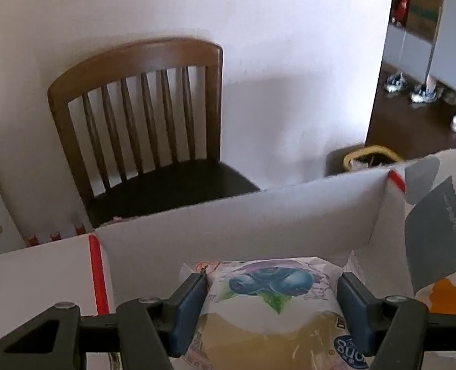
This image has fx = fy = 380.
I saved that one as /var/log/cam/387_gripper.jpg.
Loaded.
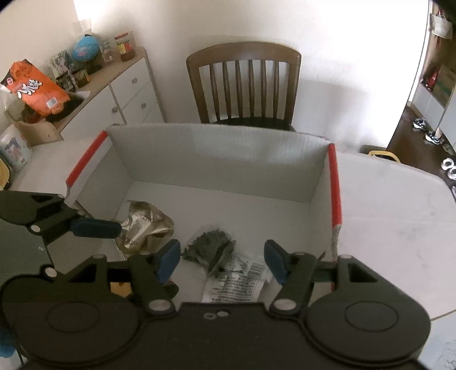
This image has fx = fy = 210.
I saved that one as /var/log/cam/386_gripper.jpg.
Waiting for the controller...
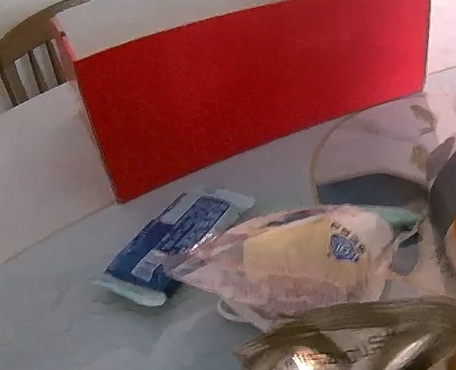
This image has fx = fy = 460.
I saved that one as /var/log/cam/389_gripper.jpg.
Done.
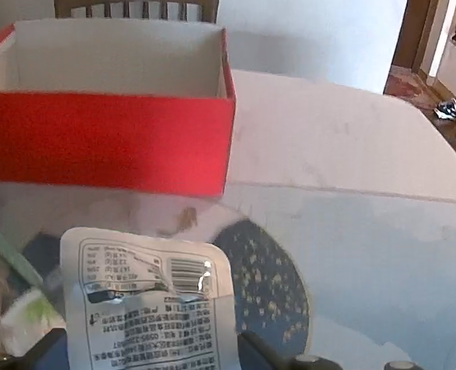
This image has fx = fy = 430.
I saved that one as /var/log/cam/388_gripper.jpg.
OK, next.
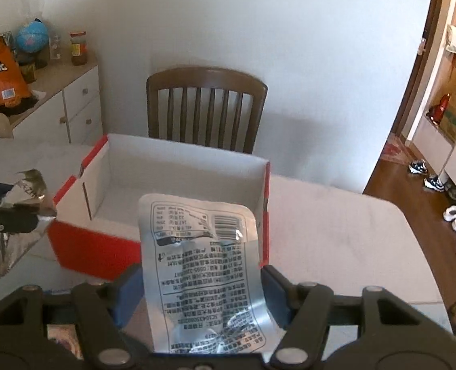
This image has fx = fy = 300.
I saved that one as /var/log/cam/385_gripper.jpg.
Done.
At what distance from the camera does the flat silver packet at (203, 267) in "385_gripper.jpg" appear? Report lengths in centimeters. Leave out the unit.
13.0

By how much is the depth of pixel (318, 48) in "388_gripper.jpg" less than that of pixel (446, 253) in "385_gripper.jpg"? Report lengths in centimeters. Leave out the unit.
29.2

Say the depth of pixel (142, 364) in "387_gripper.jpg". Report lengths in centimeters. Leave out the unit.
7.1

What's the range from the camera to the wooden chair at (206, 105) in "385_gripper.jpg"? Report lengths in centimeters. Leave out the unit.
117.5

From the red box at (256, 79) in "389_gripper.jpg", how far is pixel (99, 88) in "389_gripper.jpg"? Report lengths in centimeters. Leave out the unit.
10.7

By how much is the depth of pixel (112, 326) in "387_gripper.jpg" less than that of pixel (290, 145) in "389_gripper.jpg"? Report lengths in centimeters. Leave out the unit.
25.0

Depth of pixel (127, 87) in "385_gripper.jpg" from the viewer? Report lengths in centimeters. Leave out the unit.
118.2

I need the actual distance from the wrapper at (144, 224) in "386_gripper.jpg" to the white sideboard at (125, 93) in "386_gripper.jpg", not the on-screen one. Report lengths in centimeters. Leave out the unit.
73.8

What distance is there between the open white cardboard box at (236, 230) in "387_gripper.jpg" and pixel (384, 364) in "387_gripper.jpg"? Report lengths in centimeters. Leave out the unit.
26.4

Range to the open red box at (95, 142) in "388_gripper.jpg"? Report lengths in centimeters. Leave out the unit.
37.9

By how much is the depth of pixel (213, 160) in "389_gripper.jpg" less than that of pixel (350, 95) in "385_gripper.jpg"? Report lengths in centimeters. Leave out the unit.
81.2

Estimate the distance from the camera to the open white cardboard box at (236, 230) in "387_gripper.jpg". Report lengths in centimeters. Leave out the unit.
32.7

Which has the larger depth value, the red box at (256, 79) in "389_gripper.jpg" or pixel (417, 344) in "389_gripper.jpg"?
red box at (256, 79) in "389_gripper.jpg"

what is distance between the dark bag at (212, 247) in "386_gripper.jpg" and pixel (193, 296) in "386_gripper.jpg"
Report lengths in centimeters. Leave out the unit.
6.1

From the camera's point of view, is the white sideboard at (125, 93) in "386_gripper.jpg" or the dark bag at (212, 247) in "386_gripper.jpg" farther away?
white sideboard

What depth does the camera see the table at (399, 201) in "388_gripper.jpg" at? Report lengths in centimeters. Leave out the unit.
47.4

